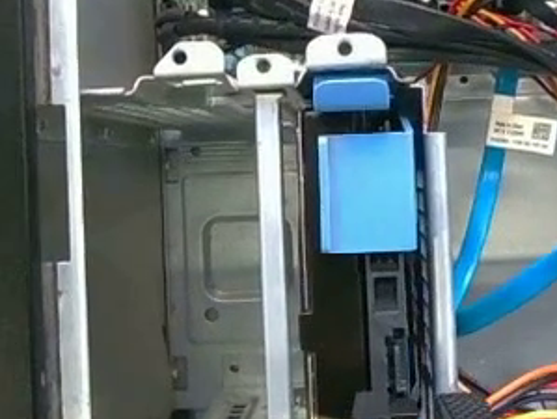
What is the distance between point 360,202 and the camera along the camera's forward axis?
162mm

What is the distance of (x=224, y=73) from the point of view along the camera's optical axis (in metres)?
0.16

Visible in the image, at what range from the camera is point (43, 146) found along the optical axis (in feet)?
0.51

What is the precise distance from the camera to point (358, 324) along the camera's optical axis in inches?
6.62

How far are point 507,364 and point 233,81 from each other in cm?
20.9

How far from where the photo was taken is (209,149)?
0.32 meters

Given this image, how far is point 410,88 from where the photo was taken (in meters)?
0.17

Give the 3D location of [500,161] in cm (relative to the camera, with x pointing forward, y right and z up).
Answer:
(25.8, 7.9, 1.7)

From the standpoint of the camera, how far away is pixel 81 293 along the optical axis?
15.9 centimetres

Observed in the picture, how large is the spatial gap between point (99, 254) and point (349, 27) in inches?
4.08

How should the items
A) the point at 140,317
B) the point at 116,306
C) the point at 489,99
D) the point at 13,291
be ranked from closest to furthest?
the point at 13,291 → the point at 116,306 → the point at 140,317 → the point at 489,99

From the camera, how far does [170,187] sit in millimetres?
322

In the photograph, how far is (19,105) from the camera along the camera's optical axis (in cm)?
15.0

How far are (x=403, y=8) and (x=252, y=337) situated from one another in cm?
16.1

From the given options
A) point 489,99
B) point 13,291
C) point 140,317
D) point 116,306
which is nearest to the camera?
point 13,291

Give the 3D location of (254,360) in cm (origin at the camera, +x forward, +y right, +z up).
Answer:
(32.3, -0.9, -6.3)

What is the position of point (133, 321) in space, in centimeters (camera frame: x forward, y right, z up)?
(26.9, -5.0, -3.8)

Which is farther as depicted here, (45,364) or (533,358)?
(533,358)

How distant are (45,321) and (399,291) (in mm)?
74

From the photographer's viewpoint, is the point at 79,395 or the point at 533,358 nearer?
the point at 79,395

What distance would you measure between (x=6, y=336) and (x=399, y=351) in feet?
0.27

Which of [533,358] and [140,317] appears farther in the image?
[533,358]

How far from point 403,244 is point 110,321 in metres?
0.12
